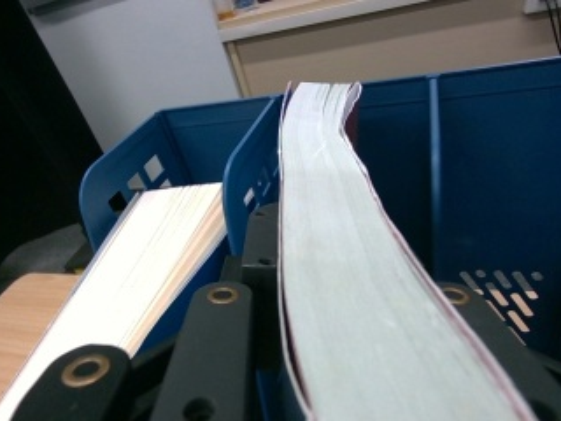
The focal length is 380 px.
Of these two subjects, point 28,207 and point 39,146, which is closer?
point 39,146

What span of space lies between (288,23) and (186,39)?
390 millimetres

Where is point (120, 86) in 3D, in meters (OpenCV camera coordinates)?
(-0.648, -0.500, 1.531)

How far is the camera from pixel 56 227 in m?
1.646

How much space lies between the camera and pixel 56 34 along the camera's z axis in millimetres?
1441

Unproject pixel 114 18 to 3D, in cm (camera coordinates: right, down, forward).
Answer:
(-59.7, -69.3, 136.3)

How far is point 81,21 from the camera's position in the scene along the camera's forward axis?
139.6 centimetres

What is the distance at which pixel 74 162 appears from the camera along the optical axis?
1.468m

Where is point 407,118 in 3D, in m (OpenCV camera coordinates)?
(0.067, -0.049, 0.201)

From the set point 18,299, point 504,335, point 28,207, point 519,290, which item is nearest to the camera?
point 504,335

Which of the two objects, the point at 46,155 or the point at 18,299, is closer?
the point at 18,299

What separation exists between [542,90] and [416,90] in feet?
0.183

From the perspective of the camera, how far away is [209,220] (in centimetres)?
18.6

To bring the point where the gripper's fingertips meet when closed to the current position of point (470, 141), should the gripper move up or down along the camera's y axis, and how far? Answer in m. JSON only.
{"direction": "up", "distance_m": 0.045}

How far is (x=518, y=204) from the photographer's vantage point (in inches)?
8.41

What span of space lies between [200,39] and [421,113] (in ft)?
4.369

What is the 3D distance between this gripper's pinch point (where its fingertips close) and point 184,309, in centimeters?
7.1

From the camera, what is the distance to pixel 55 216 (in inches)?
63.23

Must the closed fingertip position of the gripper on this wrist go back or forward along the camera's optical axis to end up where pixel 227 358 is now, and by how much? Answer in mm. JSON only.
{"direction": "back", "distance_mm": 55}

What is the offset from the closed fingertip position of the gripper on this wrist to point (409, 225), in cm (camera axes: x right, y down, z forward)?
(7.3, 0.1, 13.0)

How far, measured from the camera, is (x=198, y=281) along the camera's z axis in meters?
0.161

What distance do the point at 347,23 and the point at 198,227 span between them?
3.944ft

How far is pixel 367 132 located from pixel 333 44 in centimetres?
115.7

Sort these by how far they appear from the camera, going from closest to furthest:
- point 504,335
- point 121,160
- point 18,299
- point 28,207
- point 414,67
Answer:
1. point 504,335
2. point 121,160
3. point 18,299
4. point 414,67
5. point 28,207

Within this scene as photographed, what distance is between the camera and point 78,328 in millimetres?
146

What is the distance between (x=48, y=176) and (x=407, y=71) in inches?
54.03

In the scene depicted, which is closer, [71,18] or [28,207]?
[71,18]
